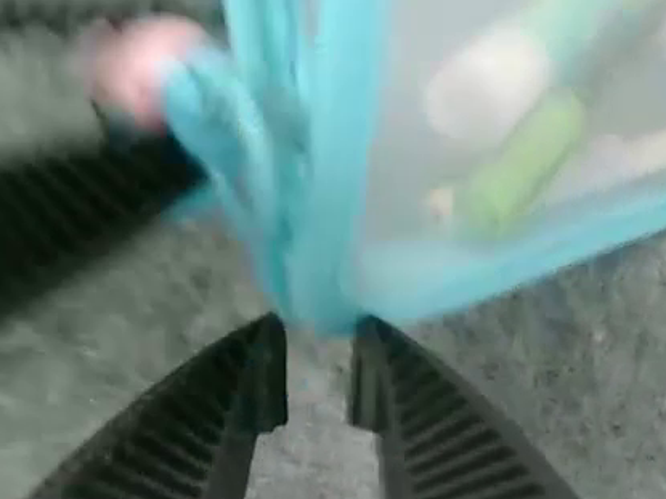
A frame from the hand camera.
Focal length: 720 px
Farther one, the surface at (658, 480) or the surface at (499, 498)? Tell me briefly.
I'd go with the surface at (658, 480).
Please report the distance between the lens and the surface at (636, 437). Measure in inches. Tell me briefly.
9 inches or so.
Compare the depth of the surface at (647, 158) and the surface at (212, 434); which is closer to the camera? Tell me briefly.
Closer: the surface at (212, 434)
